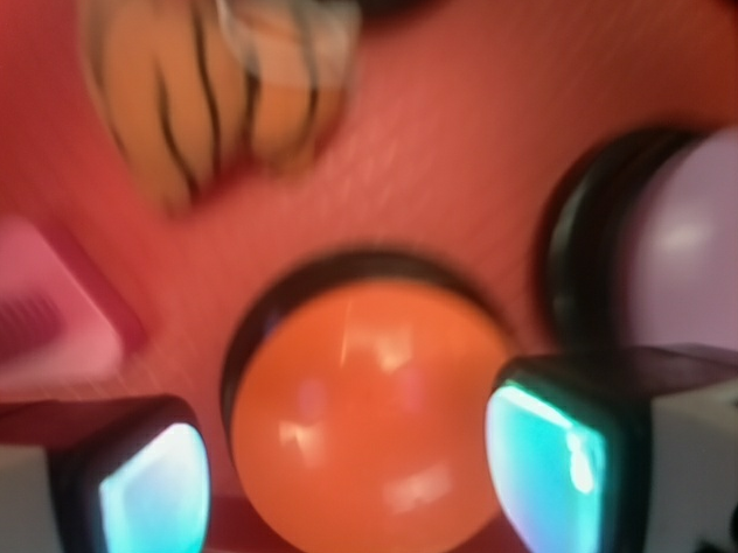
**Taking 17 cm as the threshold, is point (377, 27) beyond it from the camera?
a) Yes
b) No**
b)

**Taking 5 cm as the threshold, is point (162, 254) beyond it from the camera?
a) No
b) Yes**
b)

**Taking 6 cm as the threshold, is point (530, 256) beyond it from the camera?
a) Yes
b) No**
a)

**Taking 20 cm as the threshold, is point (436, 170) beyond it from the camera?
a) No
b) Yes**
a)

**Taking 6.2 cm as the threshold, is point (92, 317) beyond it from the camera?
a) No
b) Yes**
b)

